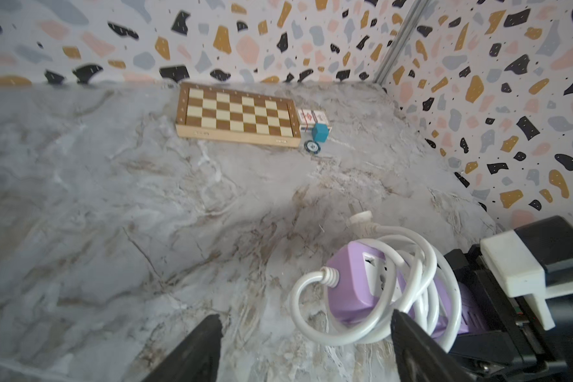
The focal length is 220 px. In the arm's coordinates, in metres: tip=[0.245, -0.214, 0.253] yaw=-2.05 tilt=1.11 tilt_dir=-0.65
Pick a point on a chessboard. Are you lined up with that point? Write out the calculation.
Chessboard: pixel (219, 114)
Where the gripper would land, going straight down: (246, 350)
Error right in the image ~ -0.114 m
Error up in the image ~ 0.365 m
Image right, in the arm's axes = (cos(yaw), sin(yaw)) = (cos(-2.05), sin(-2.05)) = (-0.461, -0.887)
Image up, in the arm's axes = (-sin(yaw), cos(yaw)) = (0.887, -0.461)
Move = error right * image right + error up * image up = -0.114 * (-0.461, -0.887) + 0.365 * (0.887, -0.461) = (0.376, -0.067) m
New position = tip + move = (0.245, -0.214) + (0.376, -0.067) = (0.621, -0.281) m
Length of the move = sqrt(0.376**2 + (-0.067)**2) = 0.382 m
Lined up (within 0.02 m)? 0.382 >= 0.02, so no
